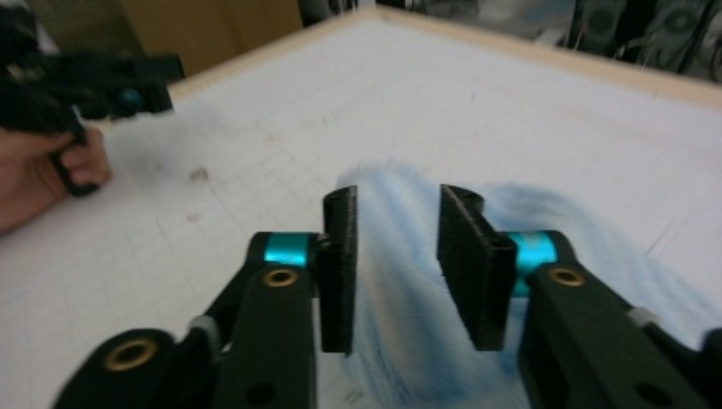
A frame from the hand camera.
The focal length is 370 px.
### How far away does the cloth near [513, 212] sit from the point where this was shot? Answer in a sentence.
Measured from the camera, the cloth near [513, 212] is 0.243 m away.

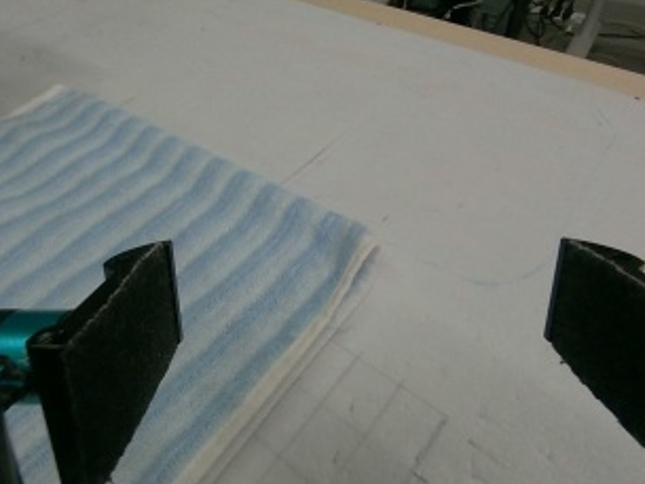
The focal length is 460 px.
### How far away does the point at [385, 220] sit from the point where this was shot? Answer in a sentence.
Measured from the camera, the point at [385, 220] is 0.234 m away.

